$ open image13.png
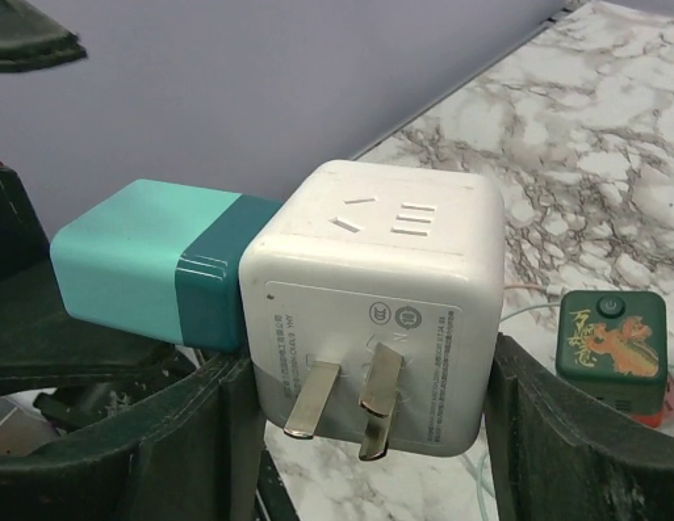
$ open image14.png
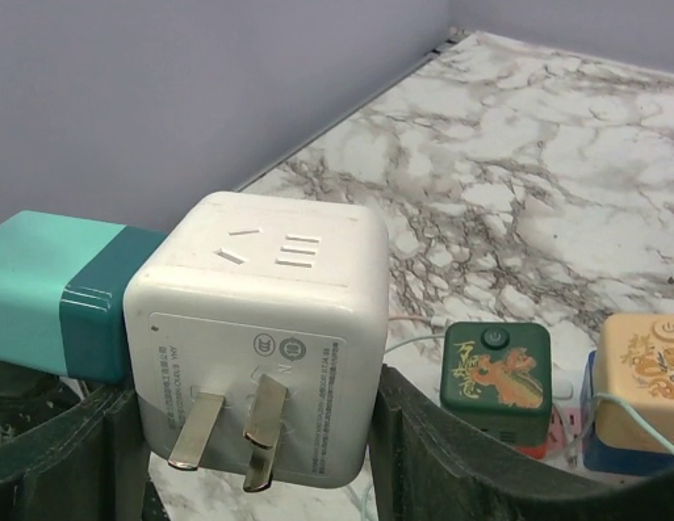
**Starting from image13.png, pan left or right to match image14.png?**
right

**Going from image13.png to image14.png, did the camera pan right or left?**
right

